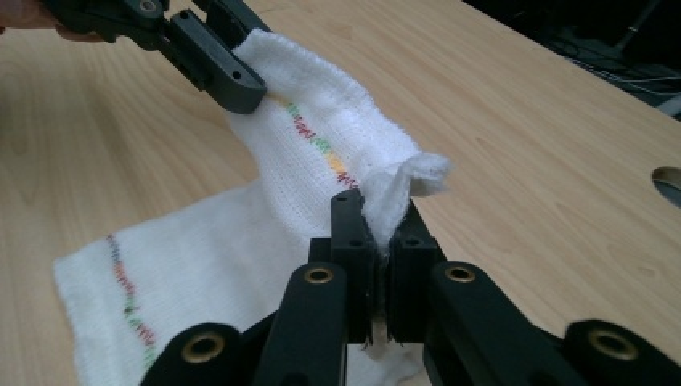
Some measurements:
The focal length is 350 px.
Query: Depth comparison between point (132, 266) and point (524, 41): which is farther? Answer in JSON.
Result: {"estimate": "point (524, 41)"}
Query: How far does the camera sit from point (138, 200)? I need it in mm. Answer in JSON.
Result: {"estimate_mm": 219}
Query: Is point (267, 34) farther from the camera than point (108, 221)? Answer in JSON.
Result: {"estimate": false}
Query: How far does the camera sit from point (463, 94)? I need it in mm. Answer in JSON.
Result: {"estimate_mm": 316}
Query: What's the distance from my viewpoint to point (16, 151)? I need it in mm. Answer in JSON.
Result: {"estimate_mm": 237}
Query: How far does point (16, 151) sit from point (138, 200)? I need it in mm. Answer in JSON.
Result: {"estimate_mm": 101}
